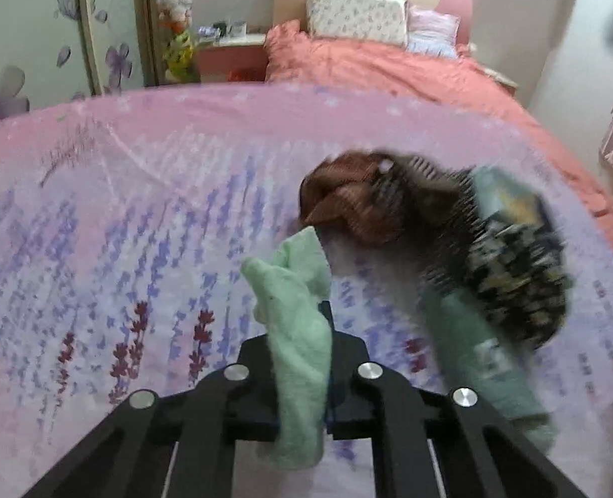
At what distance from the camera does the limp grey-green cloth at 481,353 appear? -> 13 centimeters
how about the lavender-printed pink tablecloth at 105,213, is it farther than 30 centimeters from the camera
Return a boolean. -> False
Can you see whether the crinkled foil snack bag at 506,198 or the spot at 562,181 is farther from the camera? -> The spot at 562,181
